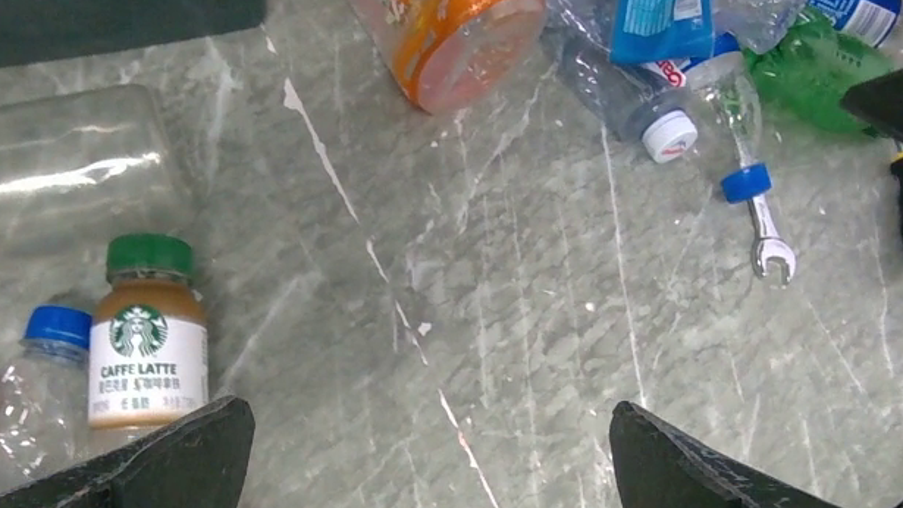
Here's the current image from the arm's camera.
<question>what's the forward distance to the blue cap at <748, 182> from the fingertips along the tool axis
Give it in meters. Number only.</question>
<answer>0.275</answer>
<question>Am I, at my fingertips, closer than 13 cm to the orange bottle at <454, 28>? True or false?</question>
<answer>false</answer>
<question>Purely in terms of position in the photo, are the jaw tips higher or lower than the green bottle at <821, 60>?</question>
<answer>lower</answer>
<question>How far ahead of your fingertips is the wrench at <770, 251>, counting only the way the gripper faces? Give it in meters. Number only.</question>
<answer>0.257</answer>
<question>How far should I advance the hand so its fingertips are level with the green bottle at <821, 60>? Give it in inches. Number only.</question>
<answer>13.8</answer>
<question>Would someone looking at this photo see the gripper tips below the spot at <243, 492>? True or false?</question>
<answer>false</answer>
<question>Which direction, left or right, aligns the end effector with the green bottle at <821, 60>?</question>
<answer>right</answer>
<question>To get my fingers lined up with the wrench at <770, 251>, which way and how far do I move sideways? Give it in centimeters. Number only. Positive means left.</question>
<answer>-23.1</answer>
